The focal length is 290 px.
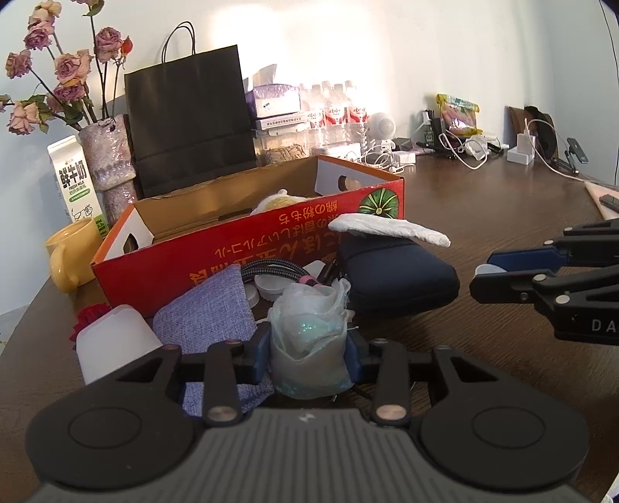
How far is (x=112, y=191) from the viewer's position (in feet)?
1.676

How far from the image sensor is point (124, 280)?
224mm

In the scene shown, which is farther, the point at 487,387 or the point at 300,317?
the point at 300,317

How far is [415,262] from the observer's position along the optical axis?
0.185 metres

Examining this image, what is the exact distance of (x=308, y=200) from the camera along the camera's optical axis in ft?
0.864

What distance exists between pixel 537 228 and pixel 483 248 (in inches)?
5.12

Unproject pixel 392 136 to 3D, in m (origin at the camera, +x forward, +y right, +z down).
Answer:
(0.737, 0.239, -0.342)

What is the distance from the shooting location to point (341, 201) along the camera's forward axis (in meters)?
0.277

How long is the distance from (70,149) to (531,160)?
4.042 feet

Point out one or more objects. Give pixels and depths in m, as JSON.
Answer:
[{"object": "purple cloth", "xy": [211, 329], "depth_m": 0.193}, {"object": "cardboard box", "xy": [248, 248], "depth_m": 0.260}]

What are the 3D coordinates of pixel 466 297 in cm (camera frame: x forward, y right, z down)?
(22.4, 13.9, 3.5)

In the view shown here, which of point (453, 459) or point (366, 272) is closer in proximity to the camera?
point (453, 459)

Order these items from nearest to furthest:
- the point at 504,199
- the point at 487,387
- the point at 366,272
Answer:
the point at 487,387 < the point at 366,272 < the point at 504,199

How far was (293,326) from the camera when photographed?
0.420 feet

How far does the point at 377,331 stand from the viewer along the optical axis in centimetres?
20.8

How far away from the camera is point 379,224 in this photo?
0.762 feet

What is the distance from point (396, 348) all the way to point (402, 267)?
0.308 ft

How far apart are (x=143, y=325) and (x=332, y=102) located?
0.702 m
